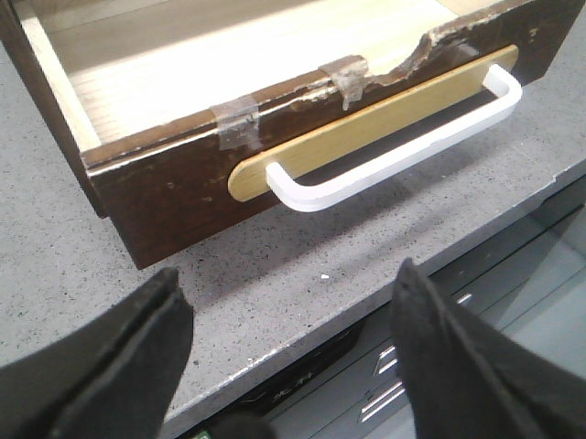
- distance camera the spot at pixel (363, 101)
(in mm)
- around 229 mm
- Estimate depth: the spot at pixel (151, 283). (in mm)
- around 100 mm
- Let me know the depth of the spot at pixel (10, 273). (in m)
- around 0.358 m
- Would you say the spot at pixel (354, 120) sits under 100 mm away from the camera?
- no
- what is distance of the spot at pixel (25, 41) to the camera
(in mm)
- around 271 mm
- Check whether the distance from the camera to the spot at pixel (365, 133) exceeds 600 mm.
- no
